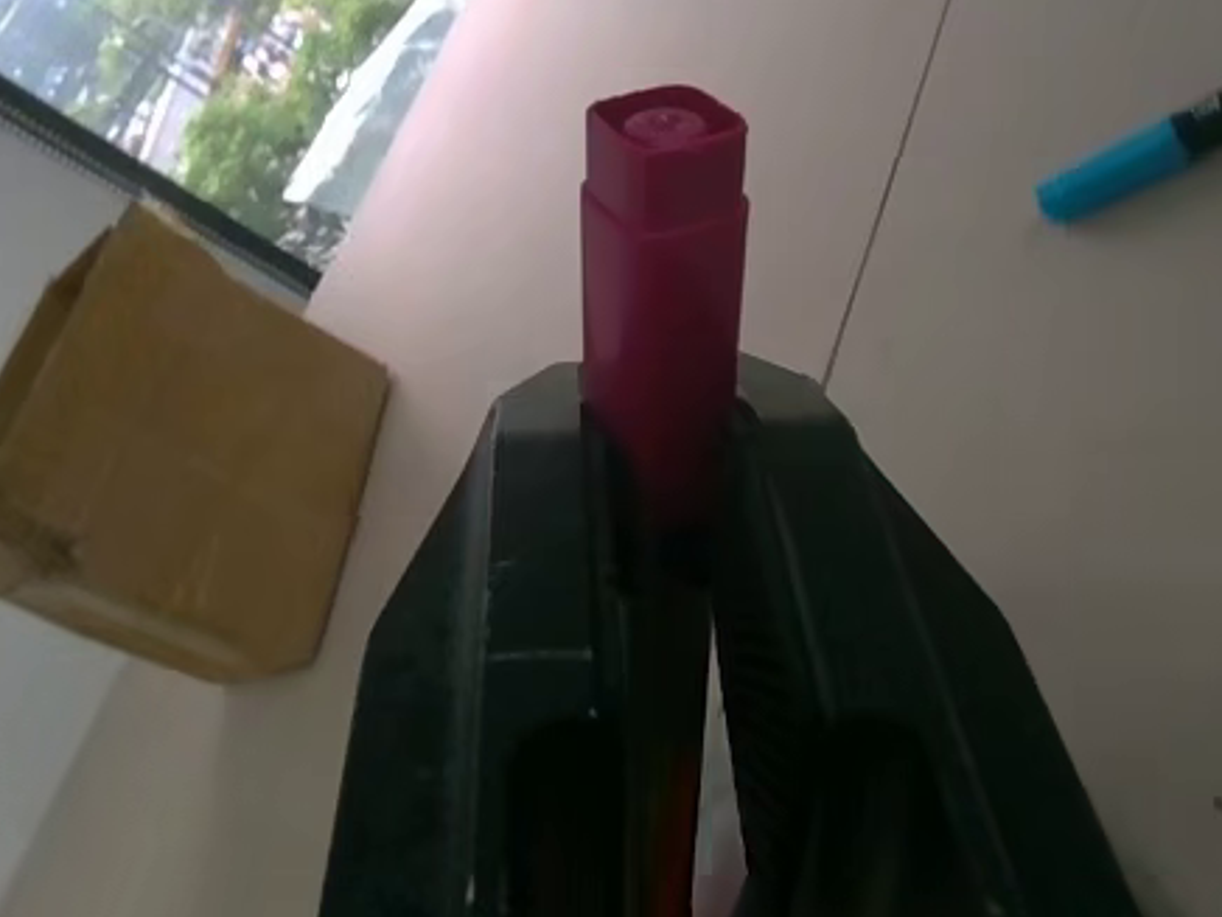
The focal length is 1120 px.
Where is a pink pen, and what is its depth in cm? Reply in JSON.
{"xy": [665, 180], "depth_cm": 7.2}
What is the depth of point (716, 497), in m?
0.081
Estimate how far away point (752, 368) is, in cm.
8.4
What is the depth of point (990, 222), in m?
0.269
